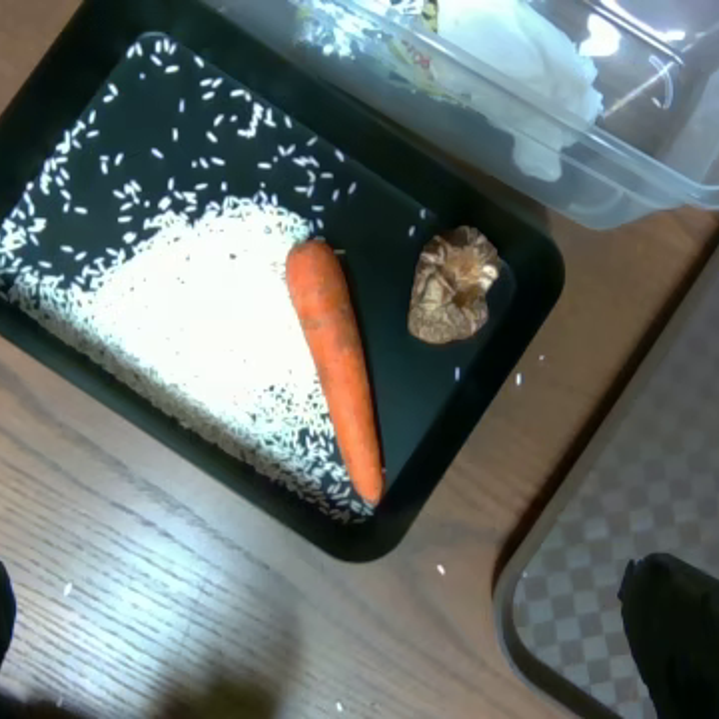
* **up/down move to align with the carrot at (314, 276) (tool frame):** 3 cm down.
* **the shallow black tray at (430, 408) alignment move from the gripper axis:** 6 cm to the right, then 10 cm down.
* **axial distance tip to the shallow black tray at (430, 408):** 23 cm.
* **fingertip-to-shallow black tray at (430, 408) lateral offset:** 6 cm to the right.
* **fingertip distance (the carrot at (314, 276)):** 24 cm.
